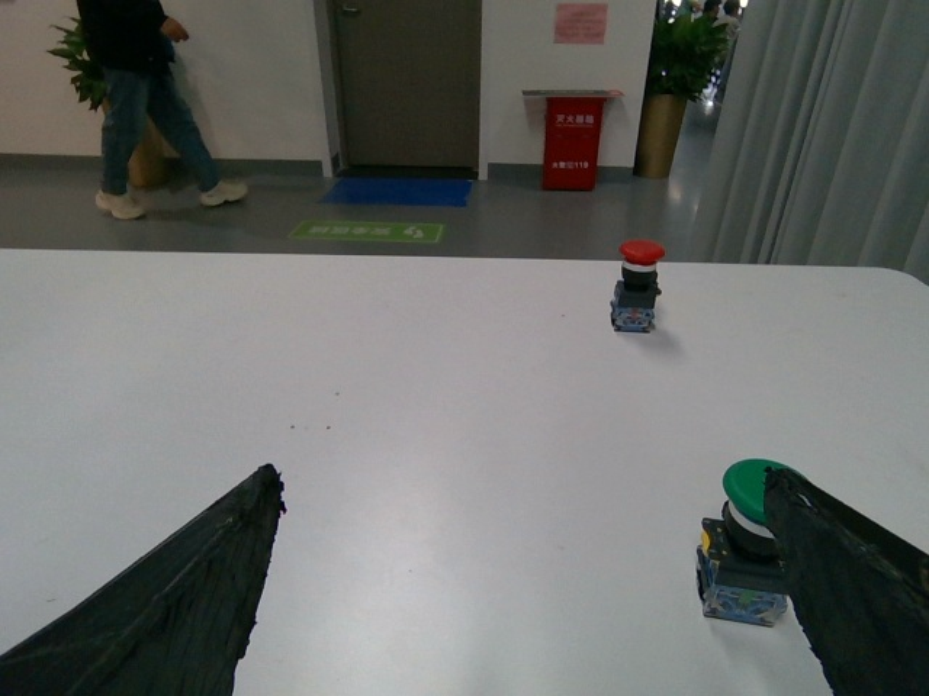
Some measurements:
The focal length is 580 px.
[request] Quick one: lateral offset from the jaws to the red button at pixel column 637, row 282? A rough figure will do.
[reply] Right: 14 cm
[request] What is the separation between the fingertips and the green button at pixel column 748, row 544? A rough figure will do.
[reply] 19 cm
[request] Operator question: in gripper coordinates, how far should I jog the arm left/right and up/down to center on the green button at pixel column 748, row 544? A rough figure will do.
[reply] Right: 11 cm, then down: 12 cm
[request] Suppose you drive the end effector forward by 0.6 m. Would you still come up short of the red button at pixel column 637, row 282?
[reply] No
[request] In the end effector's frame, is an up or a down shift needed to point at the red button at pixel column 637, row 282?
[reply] Down
